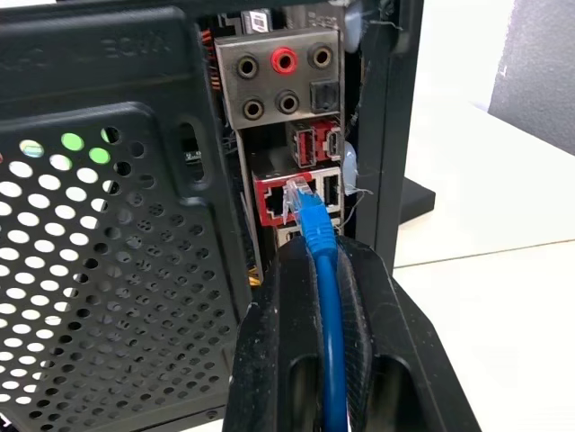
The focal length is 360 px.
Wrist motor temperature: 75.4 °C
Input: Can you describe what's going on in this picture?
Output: A black gripper holds a blue cable with a clear plug up to the ports on the back of a black computer case.
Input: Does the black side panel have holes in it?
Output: Yes, the panel is covered with many small round holes.
Input: Hey, which is nearer the camera, pixel (x=433, y=299) or pixel (x=385, y=298)?
Output: pixel (x=385, y=298)
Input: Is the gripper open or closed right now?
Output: Closed around the cable
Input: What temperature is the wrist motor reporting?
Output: 75.4 °C
Input: From where this photo was taken, how far away is pixel (x=325, y=38)? Report lengths in cm.
Output: 10.4
Input: Is pixel (x=370, y=382) or is the small red-edged port at (x=277, y=200) the farther one from the camera?
Output: small red-edged port at (x=277, y=200)
Input: Depth reading at pixel (x=69, y=235)? Report lengths in cm.
Output: 11.1
